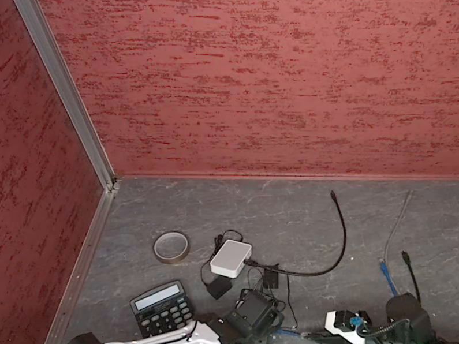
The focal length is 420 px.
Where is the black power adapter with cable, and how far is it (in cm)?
(218, 288), 99.0 cm
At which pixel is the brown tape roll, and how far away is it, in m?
(170, 246), 1.084 m
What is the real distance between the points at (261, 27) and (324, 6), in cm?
14.5
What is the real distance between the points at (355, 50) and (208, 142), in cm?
47.1
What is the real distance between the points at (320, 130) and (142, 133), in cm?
48.8
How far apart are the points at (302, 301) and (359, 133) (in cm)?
48.4
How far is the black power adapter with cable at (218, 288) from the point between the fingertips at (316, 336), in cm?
28.0
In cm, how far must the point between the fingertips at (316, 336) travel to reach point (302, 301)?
15.4
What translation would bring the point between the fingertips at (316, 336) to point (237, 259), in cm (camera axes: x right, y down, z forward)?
-18.1, -13.6, 18.5
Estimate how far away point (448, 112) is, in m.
1.095
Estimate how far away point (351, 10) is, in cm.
88.6
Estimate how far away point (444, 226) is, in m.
1.138
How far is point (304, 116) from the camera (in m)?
1.105
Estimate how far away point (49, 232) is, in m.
0.980
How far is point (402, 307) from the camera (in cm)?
71.3
